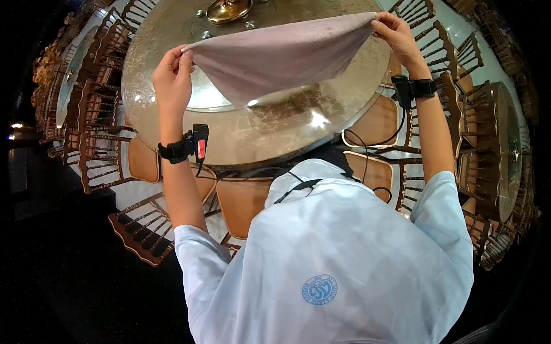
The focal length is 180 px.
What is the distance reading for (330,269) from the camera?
0.204m

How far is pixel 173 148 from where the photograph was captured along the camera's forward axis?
0.813 ft

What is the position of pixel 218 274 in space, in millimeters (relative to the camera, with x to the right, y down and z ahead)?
(-95, 176, 234)

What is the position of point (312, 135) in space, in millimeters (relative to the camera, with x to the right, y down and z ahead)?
(121, -104, 599)

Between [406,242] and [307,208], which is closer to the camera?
[406,242]

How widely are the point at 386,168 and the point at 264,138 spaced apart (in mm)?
742

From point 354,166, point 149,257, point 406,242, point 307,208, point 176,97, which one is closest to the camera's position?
point 406,242

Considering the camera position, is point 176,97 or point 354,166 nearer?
point 176,97

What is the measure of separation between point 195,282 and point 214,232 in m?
1.202

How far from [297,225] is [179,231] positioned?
0.215m

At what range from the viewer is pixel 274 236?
0.290 m

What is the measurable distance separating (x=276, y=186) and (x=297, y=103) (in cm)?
30.2

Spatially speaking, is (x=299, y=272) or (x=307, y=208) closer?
(x=299, y=272)

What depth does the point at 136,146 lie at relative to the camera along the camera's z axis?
35.72 inches

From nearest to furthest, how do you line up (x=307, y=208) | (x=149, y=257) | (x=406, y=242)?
(x=406, y=242) → (x=307, y=208) → (x=149, y=257)

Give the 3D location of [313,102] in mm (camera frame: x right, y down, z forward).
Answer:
(130, -227, 599)

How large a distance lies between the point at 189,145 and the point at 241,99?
0.258 meters

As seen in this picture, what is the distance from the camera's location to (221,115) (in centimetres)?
63.4

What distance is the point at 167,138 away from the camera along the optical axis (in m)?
0.239

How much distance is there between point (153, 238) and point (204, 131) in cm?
72.5

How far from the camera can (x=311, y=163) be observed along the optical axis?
533 millimetres

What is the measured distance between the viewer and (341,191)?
13.11 inches

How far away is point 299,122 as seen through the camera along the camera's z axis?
1.987 feet
